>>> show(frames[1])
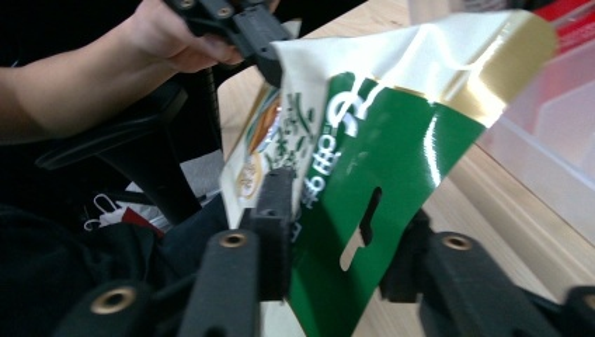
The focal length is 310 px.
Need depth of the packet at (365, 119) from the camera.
Approximately 10.8 centimetres.
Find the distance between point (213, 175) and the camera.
Approximately 143.9 centimetres.
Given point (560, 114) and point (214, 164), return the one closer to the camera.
Point (560, 114).
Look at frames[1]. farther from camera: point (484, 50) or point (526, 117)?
Point (526, 117).
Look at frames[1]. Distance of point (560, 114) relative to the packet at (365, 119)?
Approximately 10.5 centimetres.
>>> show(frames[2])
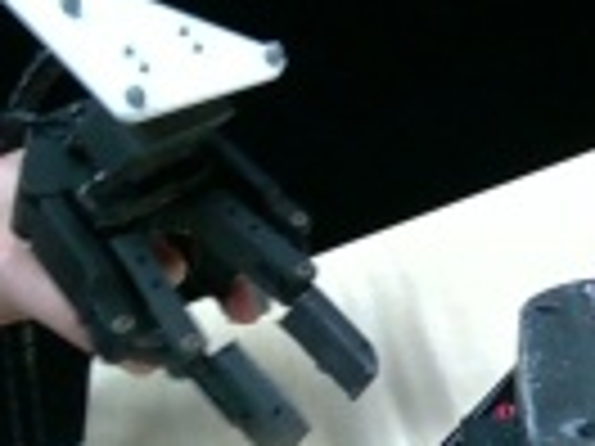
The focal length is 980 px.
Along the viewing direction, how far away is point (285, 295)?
Approximately 36.5 centimetres.
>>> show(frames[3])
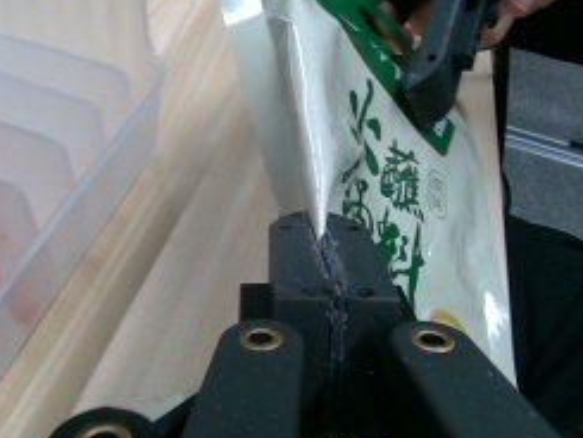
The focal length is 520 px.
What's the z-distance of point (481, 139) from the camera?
Approximately 32.1 centimetres.
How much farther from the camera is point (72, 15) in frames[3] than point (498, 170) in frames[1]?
4.3 centimetres.
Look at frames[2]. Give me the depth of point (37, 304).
Approximately 37.3 centimetres.
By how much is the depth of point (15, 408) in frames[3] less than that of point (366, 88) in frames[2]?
84.9 centimetres.
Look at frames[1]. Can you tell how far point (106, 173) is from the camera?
Approximately 119.3 centimetres.
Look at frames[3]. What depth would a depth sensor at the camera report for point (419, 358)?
Approximately 6.8 centimetres.
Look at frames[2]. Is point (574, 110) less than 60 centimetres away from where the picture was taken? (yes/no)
No.
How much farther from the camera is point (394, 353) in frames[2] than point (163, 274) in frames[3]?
20.7 centimetres.
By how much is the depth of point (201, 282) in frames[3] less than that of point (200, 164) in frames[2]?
14.7 centimetres.
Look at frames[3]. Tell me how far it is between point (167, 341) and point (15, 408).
Approximately 5.9 centimetres.
